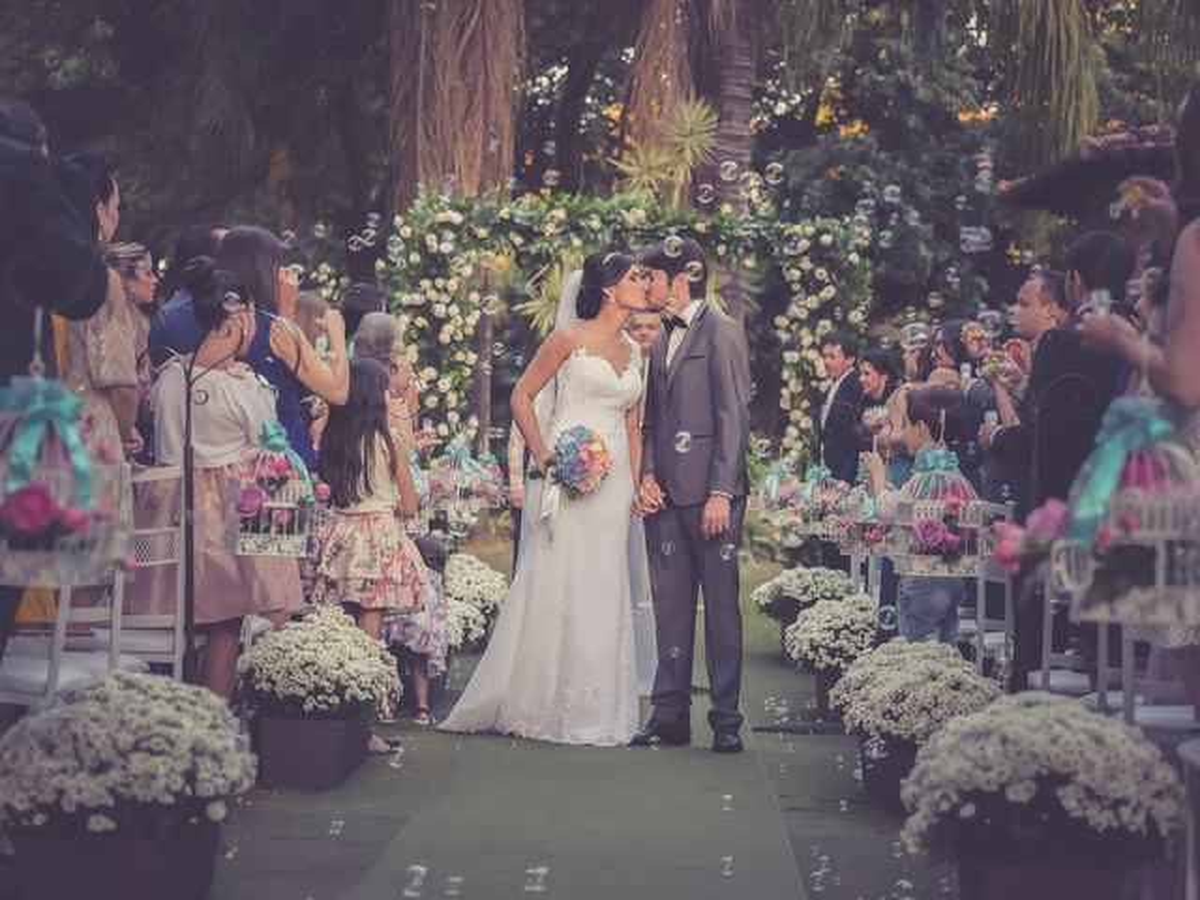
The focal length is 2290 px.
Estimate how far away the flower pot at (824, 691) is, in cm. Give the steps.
Opposite edges: (828, 669), (822, 721)
Real size ≈ 26.1 cm
Size in the image = √((828 - 822)² + (721 - 669)²) = 52 px
Distance from the camera = focal length × real size / size in the image = 2290 × 26.1 / 52 = 1149.4 cm
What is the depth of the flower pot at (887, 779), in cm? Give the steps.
Opposite edges: (892, 736), (892, 814)
Real size ≈ 28.4 cm
Size in the image = 814 - 736 = 78 px
Distance from the camera = focal length × real size / size in the image = 2290 × 28.4 / 78 = 833.8 cm
